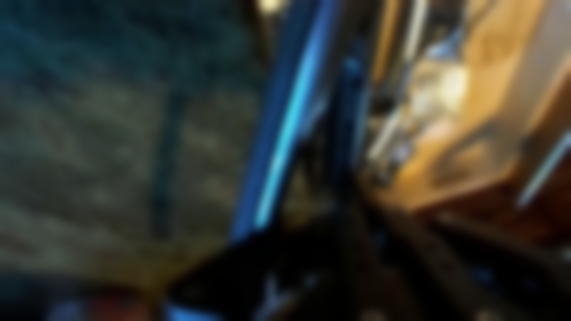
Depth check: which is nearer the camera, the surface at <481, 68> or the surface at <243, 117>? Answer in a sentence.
The surface at <243, 117> is the nearer one.
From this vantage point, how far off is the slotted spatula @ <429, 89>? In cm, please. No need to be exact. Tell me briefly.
46 centimeters, roughly.
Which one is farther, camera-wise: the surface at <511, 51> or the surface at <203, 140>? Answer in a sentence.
That would be the surface at <511, 51>.
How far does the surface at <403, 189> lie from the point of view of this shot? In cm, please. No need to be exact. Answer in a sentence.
The camera is 65 centimeters from the surface at <403, 189>.
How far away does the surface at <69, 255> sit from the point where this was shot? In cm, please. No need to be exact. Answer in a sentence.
That's 32 centimeters.
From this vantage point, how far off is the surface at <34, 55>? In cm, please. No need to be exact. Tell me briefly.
About 18 centimeters.
